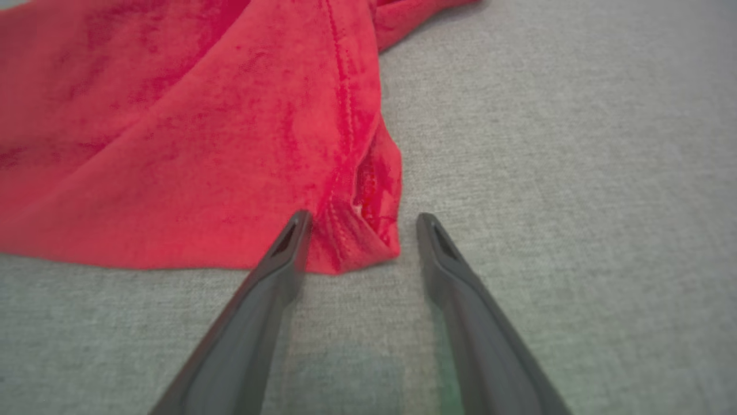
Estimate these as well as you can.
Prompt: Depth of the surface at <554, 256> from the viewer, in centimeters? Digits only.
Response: 9.2

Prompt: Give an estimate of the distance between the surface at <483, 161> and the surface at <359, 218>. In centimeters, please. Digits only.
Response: 5.5

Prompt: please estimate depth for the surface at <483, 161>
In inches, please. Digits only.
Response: 4.3

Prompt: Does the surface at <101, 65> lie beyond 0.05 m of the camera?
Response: yes

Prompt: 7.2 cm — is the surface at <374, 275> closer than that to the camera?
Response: no

